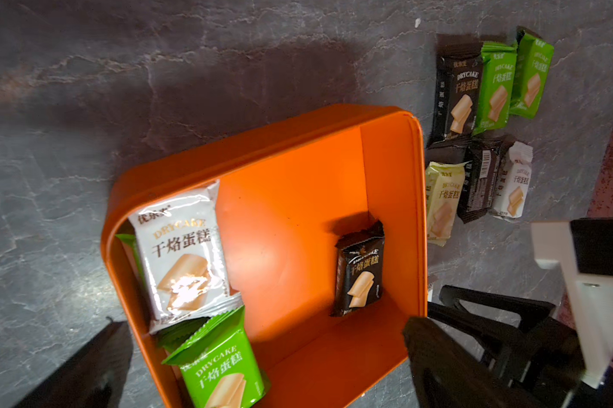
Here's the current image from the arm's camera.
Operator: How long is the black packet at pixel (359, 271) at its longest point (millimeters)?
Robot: 65
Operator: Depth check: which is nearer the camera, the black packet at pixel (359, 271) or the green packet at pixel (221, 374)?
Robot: green packet
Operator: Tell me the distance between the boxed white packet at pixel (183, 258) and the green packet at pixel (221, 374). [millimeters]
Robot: 82
